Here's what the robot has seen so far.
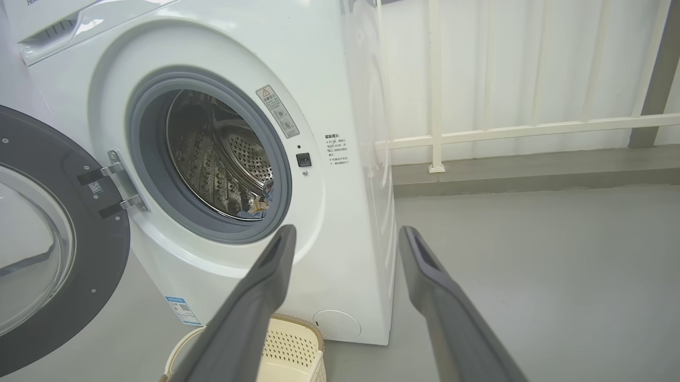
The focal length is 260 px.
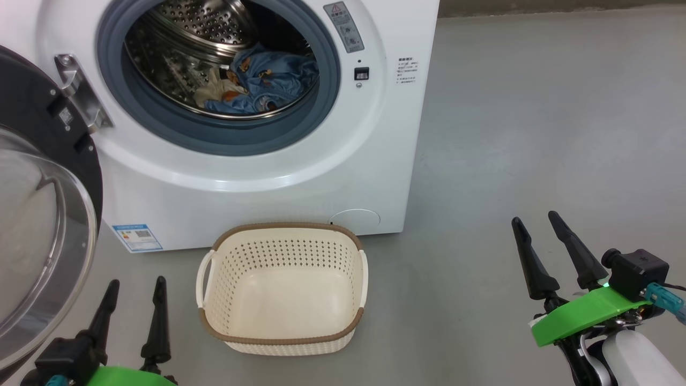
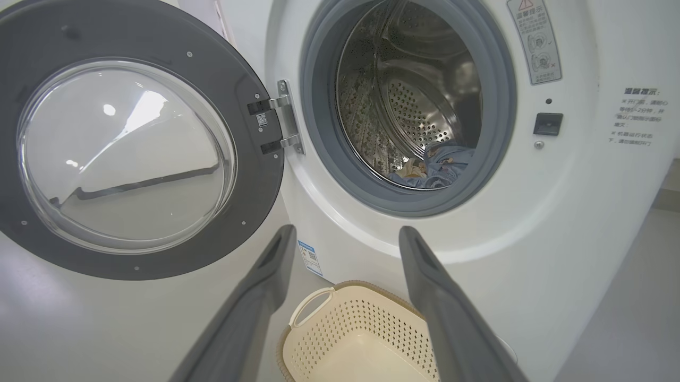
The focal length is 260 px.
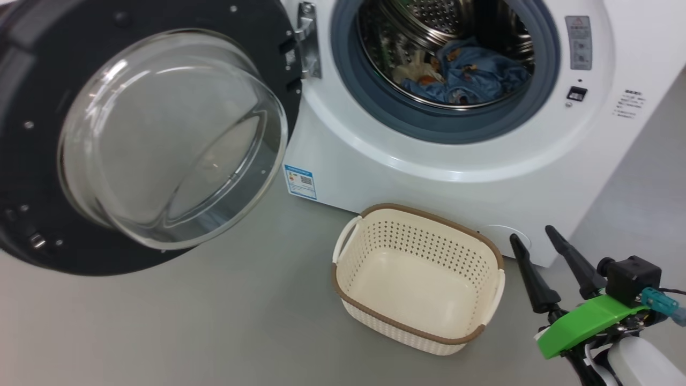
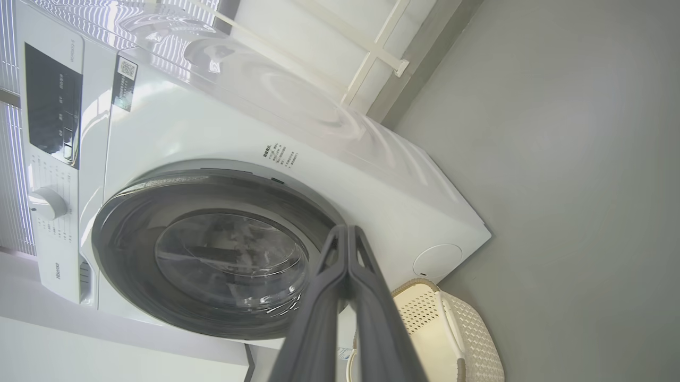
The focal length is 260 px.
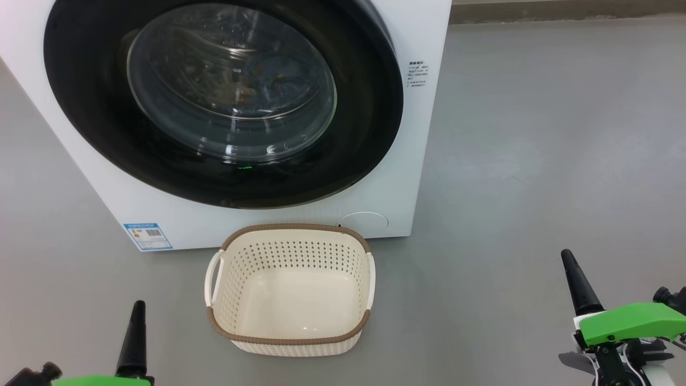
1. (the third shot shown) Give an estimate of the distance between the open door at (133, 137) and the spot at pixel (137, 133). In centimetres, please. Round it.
1
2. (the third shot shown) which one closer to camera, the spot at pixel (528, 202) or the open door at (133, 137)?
spot at pixel (528, 202)
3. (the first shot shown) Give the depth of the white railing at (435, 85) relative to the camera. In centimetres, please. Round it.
101
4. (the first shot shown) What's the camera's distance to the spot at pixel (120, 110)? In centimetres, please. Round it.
44
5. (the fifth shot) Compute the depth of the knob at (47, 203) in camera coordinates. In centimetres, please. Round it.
39
